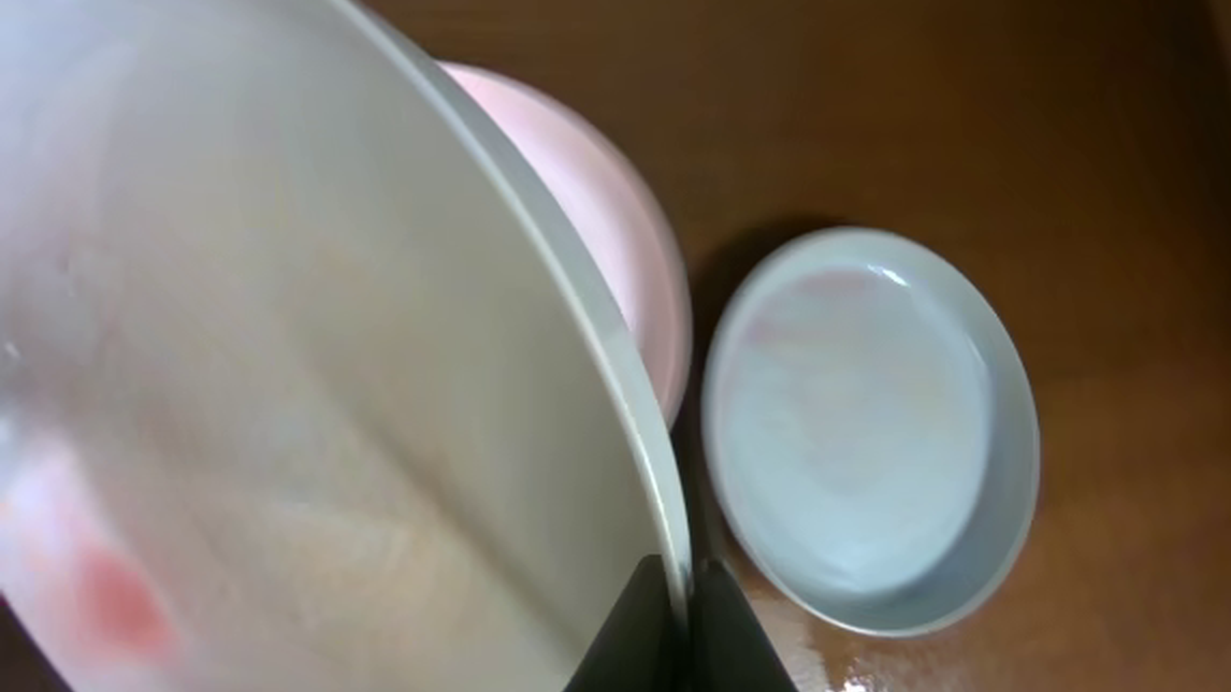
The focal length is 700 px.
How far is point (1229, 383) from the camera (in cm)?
45.1
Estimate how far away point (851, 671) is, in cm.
30.6
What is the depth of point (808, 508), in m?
0.316
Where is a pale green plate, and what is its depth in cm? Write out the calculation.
Location: (871, 458)
Edge pixels: (871, 228), (871, 635)
Span in pixels = 635 - 228 = 407 px
Actual span ≈ 18.8 cm
Distance = focal length * actual span / span in pixels = 700 * 18.8 / 407 = 32.3 cm
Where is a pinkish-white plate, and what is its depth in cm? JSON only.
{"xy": [628, 233], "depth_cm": 28.9}
